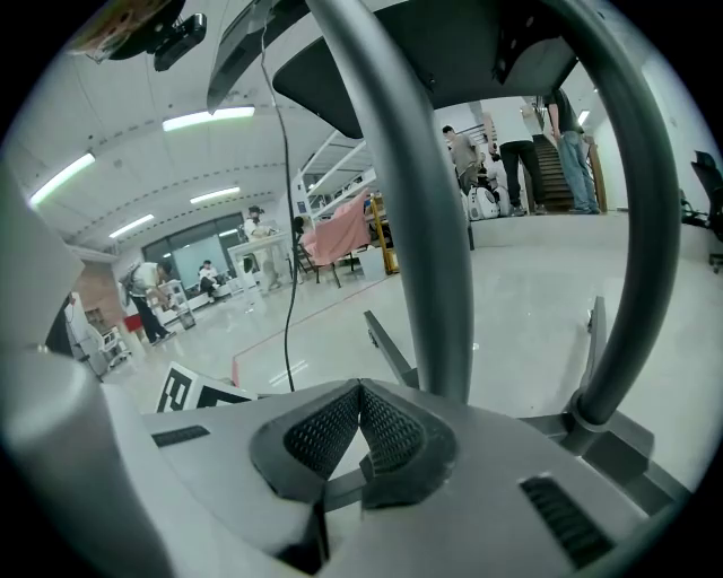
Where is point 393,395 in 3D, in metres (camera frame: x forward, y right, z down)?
(0.082, 0.017, 0.054)

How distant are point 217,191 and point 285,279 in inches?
119.64

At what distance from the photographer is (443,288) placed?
101 mm

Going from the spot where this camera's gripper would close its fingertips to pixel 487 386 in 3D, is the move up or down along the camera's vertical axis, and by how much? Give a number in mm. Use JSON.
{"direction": "down", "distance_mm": 164}

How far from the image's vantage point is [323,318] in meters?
0.972

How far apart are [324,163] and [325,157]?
0.191 m

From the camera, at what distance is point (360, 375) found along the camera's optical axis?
1.559 feet

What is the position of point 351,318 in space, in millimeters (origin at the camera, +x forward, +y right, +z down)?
(870, -49, 132)

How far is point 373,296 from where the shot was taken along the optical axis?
1.103m

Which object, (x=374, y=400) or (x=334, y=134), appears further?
(x=334, y=134)

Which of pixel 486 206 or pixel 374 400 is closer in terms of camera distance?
pixel 374 400

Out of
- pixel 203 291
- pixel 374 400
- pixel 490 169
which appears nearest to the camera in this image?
pixel 374 400

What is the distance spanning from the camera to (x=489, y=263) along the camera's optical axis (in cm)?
111.0

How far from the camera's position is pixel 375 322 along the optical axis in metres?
0.516

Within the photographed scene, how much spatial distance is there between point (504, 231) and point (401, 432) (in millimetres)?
2202

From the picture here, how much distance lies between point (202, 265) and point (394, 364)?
19.134 ft

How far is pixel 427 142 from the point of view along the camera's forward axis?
7.9cm

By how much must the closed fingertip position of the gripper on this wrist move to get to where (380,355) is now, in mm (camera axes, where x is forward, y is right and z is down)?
(435, 68, 150)

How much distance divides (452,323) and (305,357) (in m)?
0.646

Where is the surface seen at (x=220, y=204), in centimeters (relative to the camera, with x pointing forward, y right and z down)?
(399.7, -428.0, -269.9)

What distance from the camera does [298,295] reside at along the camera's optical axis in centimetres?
177.5

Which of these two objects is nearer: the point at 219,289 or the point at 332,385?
the point at 332,385

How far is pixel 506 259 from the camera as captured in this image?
109.8 centimetres

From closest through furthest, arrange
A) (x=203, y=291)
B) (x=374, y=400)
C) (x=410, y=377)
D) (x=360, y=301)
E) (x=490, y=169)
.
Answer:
(x=374, y=400)
(x=410, y=377)
(x=360, y=301)
(x=490, y=169)
(x=203, y=291)

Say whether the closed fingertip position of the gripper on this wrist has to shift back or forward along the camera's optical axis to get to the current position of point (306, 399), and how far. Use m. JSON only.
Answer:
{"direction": "back", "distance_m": 0.030}

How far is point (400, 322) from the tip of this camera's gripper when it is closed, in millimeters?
632

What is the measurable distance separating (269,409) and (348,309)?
0.930 metres
